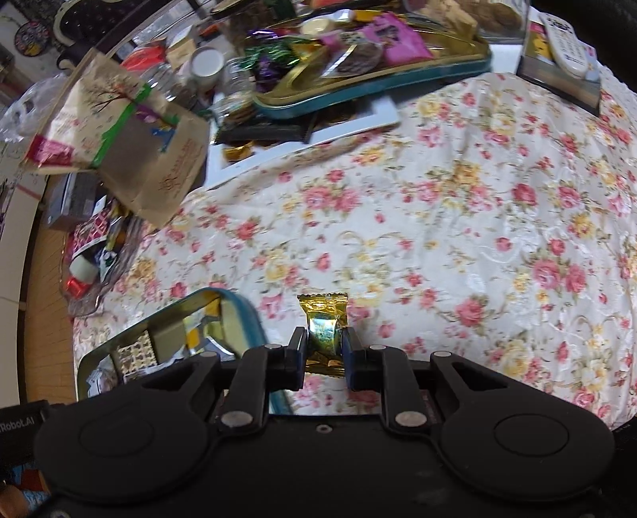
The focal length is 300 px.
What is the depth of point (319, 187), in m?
0.29
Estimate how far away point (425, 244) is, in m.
0.24
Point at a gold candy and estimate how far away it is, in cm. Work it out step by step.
Pixel: (326, 312)
Opposite edges: (322, 294), (322, 373)
Size in the image = 373 - 294 = 79 px
True size ≈ 4.2 cm
Depth = focal length · true size / size in the image = 300 · 4.2 / 79 = 15.9 cm
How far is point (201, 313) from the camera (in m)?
0.28
